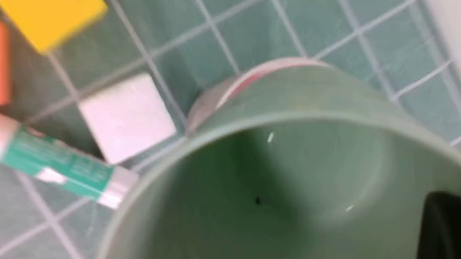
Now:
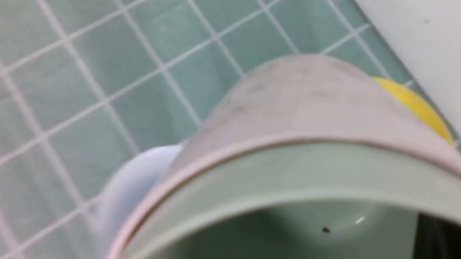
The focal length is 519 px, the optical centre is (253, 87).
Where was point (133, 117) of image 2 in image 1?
out of view
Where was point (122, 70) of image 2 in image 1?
out of view
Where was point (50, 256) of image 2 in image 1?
out of view
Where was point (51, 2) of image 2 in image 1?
out of view
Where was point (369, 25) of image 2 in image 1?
out of view
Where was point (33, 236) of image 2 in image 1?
out of view
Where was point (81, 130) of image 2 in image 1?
out of view
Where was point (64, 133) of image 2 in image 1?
out of view
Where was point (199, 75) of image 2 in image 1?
out of view
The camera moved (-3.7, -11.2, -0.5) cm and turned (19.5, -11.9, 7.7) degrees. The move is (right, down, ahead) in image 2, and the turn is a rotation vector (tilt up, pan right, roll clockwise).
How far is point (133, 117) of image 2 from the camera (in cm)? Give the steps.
In image 1: out of view, so can't triangulate
Depth by eye ≈ 34.3 cm
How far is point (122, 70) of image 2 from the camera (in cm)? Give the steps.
In image 1: out of view, so can't triangulate
Depth by eye ≈ 35.2 cm
